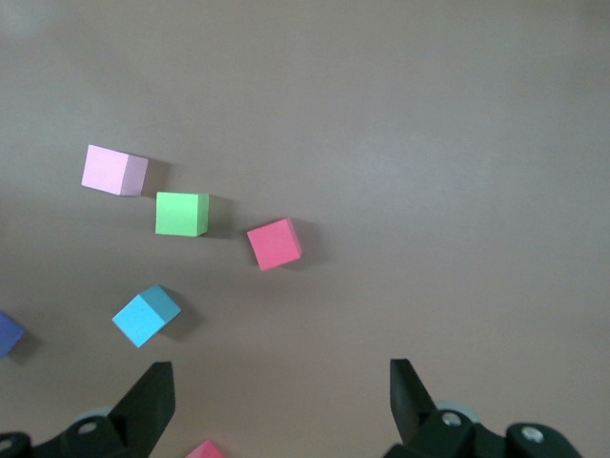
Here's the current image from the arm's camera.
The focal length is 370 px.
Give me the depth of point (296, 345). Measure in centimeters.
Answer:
approximately 59.1cm
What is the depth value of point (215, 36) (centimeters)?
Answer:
approximately 55.4cm
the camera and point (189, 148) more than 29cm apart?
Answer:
yes
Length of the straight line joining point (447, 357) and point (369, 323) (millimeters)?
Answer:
approximately 133mm
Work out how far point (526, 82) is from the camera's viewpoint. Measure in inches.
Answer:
approximately 20.9in
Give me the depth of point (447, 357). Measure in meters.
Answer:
approximately 0.576m
